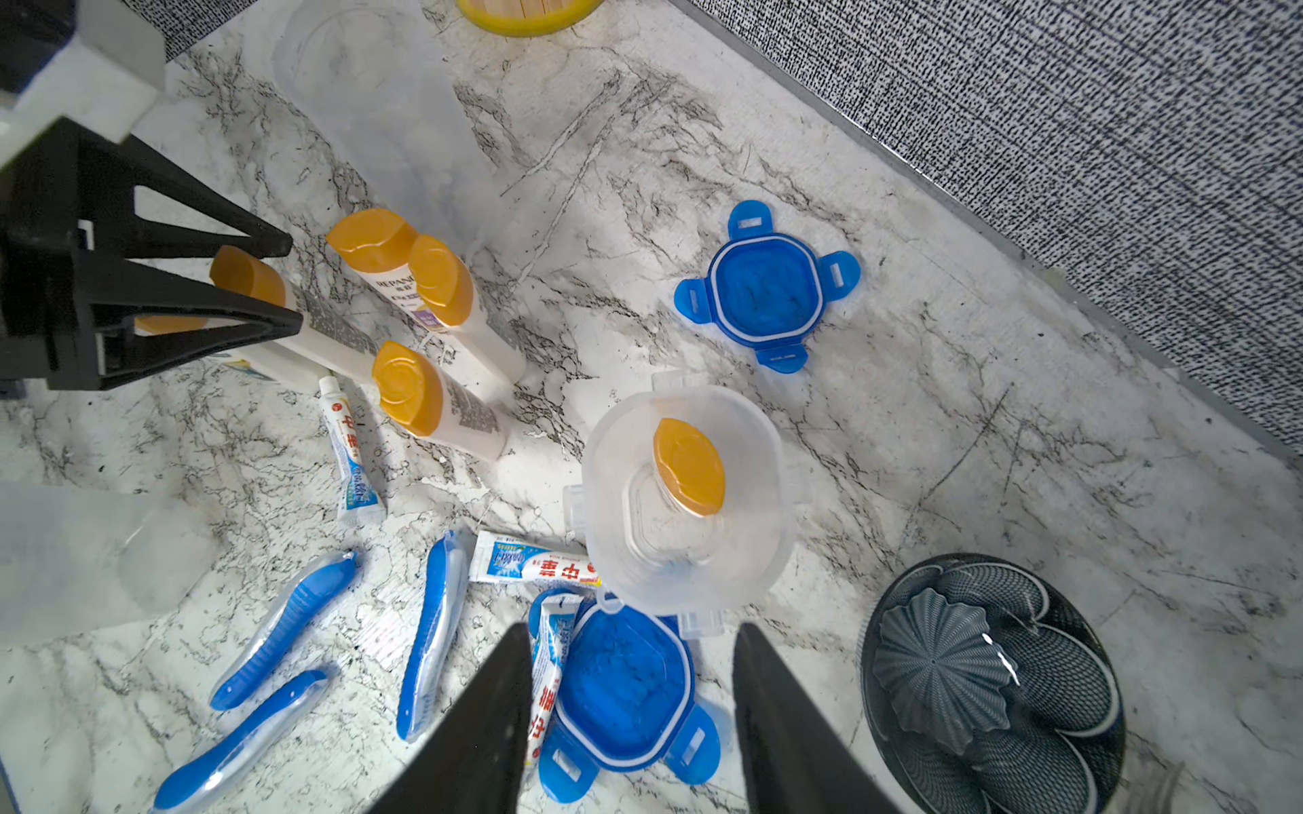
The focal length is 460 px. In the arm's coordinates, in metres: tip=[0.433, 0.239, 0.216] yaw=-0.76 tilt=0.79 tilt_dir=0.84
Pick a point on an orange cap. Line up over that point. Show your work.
Orange cap: pixel (373, 239)
Spot straight below the gripper: (646, 589)
Error right in the picture ≈ -0.134 m
Error up in the picture ≈ 0.157 m
Picture right, in the arm's axes = (cos(yaw), sin(yaw)) = (cos(-0.76), sin(-0.76)) = (0.725, -0.689)
Picture up, in the arm's axes = (-sin(yaw), cos(yaw)) = (0.689, 0.725)
Move = error right × picture right + error up × picture up = -0.134 × (0.725, -0.689) + 0.157 × (0.689, 0.725) = (0.011, 0.206) m
Goal = tip + move = (0.433, 0.239) + (0.011, 0.206) = (0.444, 0.445) m
Distance to move = √(0.011² + 0.206²) = 0.206 m
Lined up before the move (within 0.02 m)? 0.206 ≥ 0.02, so no
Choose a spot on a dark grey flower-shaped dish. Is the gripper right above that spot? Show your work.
Dark grey flower-shaped dish: pixel (988, 682)
Spot straight below the gripper: (646, 589)
Error right in the picture ≈ 0.188 m
Error up in the picture ≈ -0.041 m
Picture right, in the arm's axes = (cos(yaw), sin(yaw)) = (cos(-0.76), sin(-0.76)) = (0.725, -0.689)
Picture up, in the arm's axes = (-sin(yaw), cos(yaw)) = (0.689, 0.725)
Move = error right × picture right + error up × picture up = 0.188 × (0.725, -0.689) + (-0.041) × (0.689, 0.725) = (0.108, -0.159) m
Goal = tip + move = (0.433, 0.239) + (0.108, -0.159) = (0.541, 0.080) m
Distance to move = √(0.108² + (-0.159)²) = 0.192 m
Lined up (within 0.02 m)? 0.192 ≥ 0.02, so no
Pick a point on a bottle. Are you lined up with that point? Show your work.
Bottle: pixel (427, 402)
Spot straight below the gripper: (646, 589)
Error right in the picture ≈ -0.098 m
Error up in the picture ≈ 0.080 m
Picture right, in the arm's axes = (cos(yaw), sin(yaw)) = (cos(-0.76), sin(-0.76)) = (0.725, -0.689)
Picture up, in the arm's axes = (-sin(yaw), cos(yaw)) = (0.689, 0.725)
Move = error right × picture right + error up × picture up = -0.098 × (0.725, -0.689) + 0.080 × (0.689, 0.725) = (-0.016, 0.126) m
Goal = tip + move = (0.433, 0.239) + (-0.016, 0.126) = (0.417, 0.365) m
Distance to move = √((-0.016)² + 0.126²) = 0.127 m
Lined up (within 0.02 m)? 0.127 ≥ 0.02, so no
